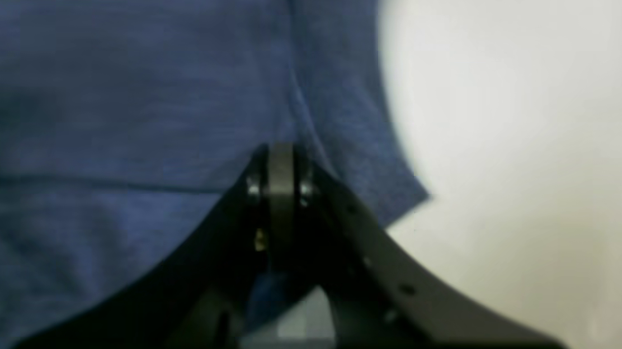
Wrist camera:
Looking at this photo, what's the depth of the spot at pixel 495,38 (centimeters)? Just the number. 12
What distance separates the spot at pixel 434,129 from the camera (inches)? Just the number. 5
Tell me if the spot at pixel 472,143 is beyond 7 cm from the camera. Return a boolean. True
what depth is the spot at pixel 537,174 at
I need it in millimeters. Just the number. 127
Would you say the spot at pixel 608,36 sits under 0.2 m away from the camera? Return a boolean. True
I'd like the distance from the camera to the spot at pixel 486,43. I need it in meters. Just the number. 0.12
